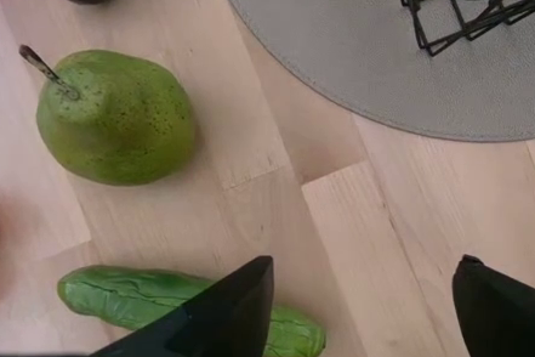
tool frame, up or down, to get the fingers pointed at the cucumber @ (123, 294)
In the gripper's own frame, pointing straight at the cucumber @ (123, 294) requires the gripper to move down.
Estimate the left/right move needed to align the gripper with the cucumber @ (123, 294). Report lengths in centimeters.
The horizontal offset in the image from the tool tip to the cucumber @ (123, 294) is 12.3 cm left.
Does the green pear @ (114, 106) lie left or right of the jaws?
Relative to the gripper, the green pear @ (114, 106) is on the left.
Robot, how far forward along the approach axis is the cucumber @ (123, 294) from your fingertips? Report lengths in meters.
In the pointing direction, the distance still to close between the jaws and the cucumber @ (123, 294) is 0.090 m.
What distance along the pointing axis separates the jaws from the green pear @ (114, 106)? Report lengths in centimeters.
For the fingertips to be even with the green pear @ (114, 106), the arm must advance 8.5 cm.
